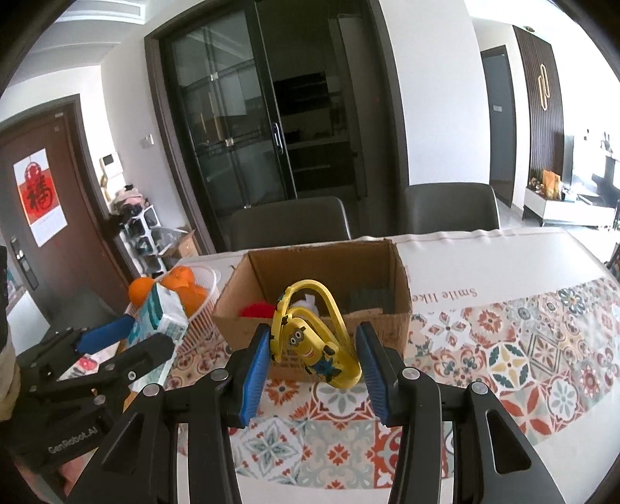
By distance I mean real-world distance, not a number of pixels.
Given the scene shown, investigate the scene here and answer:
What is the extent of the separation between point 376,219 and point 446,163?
2.237 ft

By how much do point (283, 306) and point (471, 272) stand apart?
1.656 ft

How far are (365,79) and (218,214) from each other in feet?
4.70

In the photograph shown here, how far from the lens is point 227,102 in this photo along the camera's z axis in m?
1.21

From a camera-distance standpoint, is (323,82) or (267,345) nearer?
(267,345)

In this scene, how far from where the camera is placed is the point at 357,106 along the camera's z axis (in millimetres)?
1276

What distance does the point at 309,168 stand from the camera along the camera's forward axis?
5.588ft

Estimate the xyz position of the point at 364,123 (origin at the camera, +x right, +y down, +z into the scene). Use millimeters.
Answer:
(330, -942, 1338)

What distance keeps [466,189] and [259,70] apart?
1.33m

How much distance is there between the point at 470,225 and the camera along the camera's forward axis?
64.6cm

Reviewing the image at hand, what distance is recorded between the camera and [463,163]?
1174 millimetres

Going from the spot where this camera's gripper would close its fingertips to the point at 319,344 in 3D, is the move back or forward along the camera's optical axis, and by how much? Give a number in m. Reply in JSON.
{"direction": "back", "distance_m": 0.021}

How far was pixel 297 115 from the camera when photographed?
1439mm

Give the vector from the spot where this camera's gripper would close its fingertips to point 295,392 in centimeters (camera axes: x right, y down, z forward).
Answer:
(-2.8, 15.1, 19.3)

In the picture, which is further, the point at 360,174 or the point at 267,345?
the point at 360,174

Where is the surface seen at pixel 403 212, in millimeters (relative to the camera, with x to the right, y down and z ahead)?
(270, -165, 673)

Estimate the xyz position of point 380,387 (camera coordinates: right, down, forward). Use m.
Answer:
(0.024, 0.044, 0.077)

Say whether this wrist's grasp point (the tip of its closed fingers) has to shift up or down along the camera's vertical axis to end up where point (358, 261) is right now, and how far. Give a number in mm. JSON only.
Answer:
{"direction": "up", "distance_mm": 45}

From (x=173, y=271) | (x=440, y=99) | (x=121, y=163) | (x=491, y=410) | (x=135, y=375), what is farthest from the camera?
(x=121, y=163)

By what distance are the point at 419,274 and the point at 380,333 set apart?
12.02 inches

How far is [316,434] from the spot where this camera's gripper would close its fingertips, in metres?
0.23

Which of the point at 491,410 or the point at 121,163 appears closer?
the point at 491,410

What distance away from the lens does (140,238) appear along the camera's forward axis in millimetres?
1514

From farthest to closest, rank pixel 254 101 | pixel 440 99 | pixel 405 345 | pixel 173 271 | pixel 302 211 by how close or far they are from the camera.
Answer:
pixel 254 101 > pixel 440 99 > pixel 302 211 > pixel 173 271 > pixel 405 345

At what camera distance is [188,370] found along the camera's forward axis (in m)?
0.38

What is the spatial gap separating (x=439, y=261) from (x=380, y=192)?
121.4 centimetres

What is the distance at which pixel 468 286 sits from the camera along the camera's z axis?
1.397 feet
